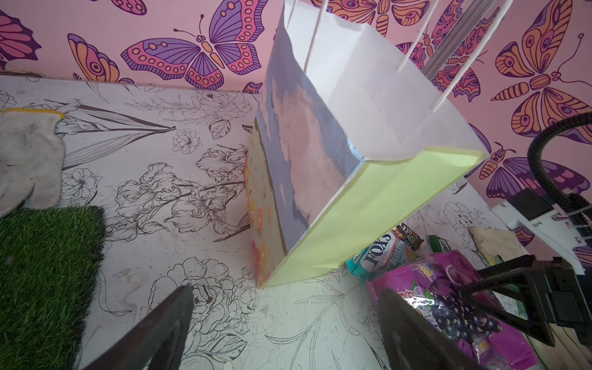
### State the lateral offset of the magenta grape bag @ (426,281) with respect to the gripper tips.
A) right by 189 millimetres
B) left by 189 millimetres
A

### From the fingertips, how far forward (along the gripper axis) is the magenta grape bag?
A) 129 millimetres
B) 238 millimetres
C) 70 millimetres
A

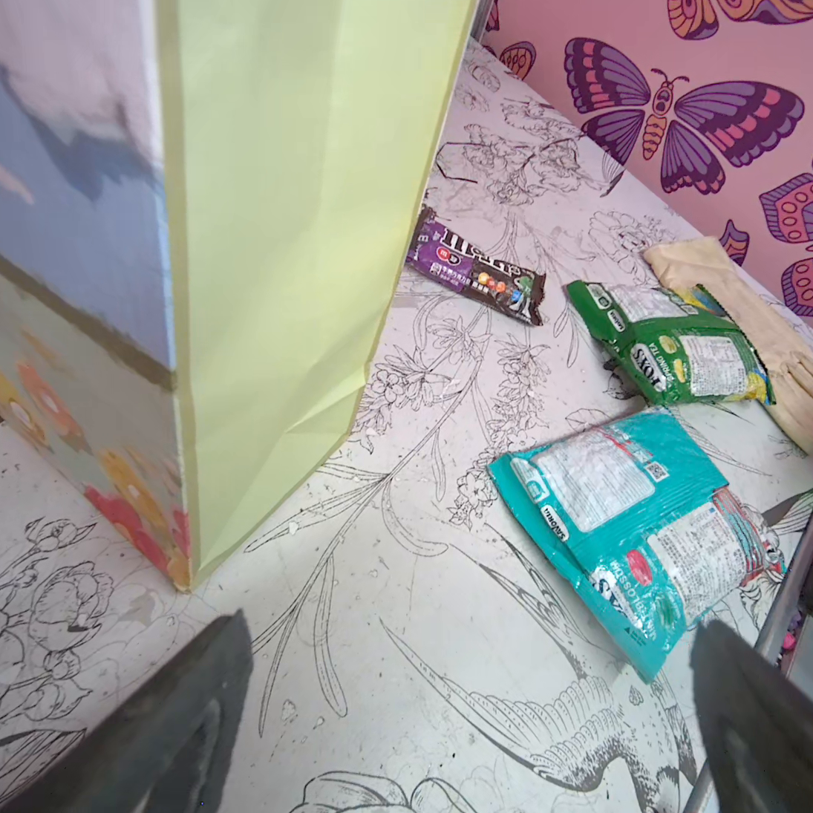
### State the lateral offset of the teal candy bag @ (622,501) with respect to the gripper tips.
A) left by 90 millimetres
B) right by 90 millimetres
B

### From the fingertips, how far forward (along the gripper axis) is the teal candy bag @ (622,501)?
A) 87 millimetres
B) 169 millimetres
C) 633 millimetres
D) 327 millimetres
B

